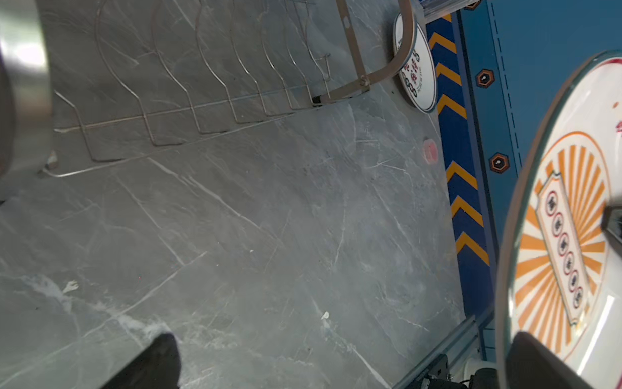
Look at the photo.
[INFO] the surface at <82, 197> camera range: 24 centimeters.
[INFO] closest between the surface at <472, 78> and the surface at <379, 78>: The surface at <379, 78>.
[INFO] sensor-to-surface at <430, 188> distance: 68 centimeters.
